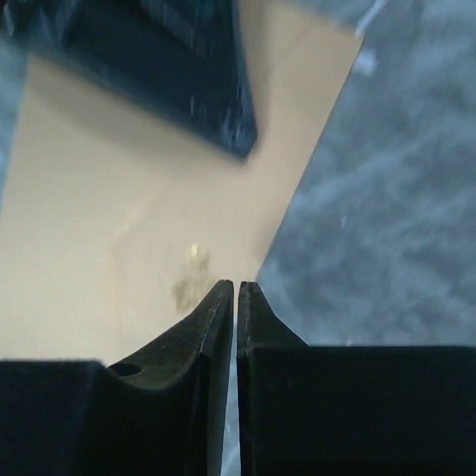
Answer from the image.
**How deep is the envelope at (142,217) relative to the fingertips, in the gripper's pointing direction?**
38 mm

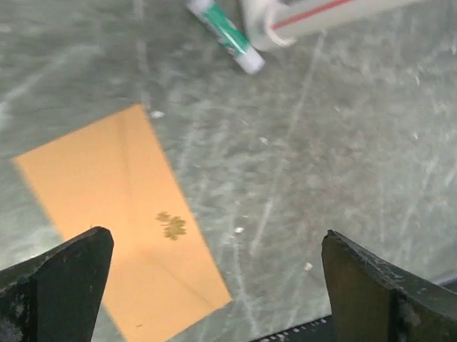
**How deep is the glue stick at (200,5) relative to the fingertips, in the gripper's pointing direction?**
244 mm

